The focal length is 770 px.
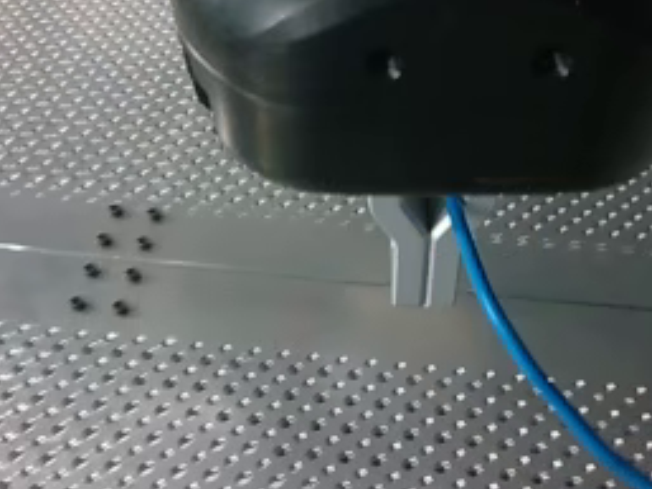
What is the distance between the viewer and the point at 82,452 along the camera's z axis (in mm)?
480

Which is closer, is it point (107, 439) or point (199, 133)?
point (107, 439)

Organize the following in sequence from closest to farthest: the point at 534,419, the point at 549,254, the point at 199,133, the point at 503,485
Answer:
the point at 503,485, the point at 534,419, the point at 549,254, the point at 199,133

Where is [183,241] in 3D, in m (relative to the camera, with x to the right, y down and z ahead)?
(-0.107, -0.002, 0.590)

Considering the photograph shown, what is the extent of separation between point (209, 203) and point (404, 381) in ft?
0.713

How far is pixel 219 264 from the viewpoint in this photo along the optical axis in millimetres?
575

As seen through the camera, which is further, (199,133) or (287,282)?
(199,133)

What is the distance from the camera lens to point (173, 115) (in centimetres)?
68.5

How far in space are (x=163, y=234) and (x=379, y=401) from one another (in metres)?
0.215

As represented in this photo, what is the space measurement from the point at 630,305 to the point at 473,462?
0.176m

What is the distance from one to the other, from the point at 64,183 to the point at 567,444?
42.9 cm

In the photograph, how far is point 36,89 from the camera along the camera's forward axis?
707 millimetres

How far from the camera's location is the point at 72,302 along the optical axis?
1.809 ft

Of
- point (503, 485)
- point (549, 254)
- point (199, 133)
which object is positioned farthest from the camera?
point (199, 133)

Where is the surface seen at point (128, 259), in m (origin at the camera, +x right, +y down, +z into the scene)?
(-0.146, 0.011, 0.579)

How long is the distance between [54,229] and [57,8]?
0.977 feet

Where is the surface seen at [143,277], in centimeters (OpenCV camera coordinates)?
(-13.3, 2.4, 56.9)

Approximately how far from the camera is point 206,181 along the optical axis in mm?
632

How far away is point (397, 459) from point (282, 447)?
0.072 m

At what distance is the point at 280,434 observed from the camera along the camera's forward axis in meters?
0.486

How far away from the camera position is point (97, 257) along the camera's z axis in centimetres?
58.0

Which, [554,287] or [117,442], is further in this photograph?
[554,287]

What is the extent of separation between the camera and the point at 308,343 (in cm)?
53.1
